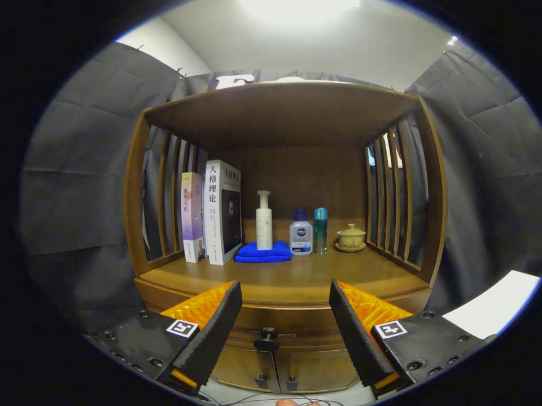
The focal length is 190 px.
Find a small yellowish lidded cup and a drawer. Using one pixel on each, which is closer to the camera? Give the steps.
Small yellowish lidded cup: at (351, 237), depth ≈ 48.0 cm
Drawer: at (294, 327), depth ≈ 23.1 cm
Depths: 23.1 < 48.0
Closer: drawer
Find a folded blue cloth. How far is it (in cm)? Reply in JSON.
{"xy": [264, 252], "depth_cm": 42.9}
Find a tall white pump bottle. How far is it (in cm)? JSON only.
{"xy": [263, 221], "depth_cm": 48.4}
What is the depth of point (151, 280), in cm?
24.9
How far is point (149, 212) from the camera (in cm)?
73.1
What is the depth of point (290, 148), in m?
0.588
